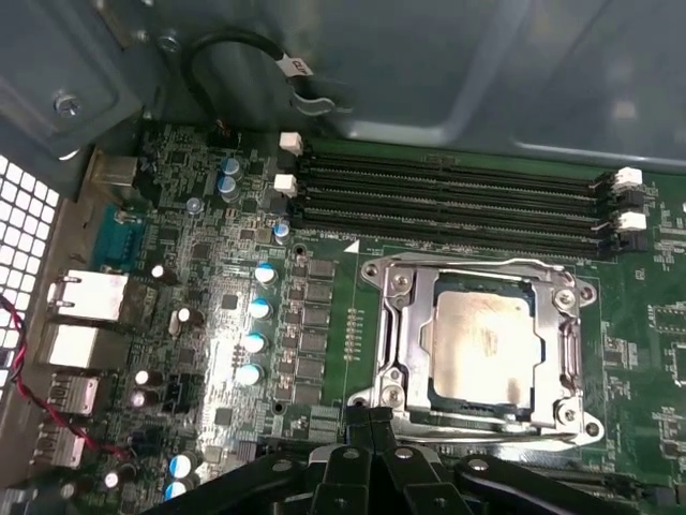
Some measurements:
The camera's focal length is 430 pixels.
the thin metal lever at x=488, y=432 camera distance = 16.7 cm.
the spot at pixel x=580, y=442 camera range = 16.7 cm.
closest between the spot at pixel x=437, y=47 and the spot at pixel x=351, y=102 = The spot at pixel x=437, y=47.
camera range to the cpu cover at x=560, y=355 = 17.1 cm.
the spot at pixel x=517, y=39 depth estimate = 13.8 cm.
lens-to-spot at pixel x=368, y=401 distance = 16.8 cm.
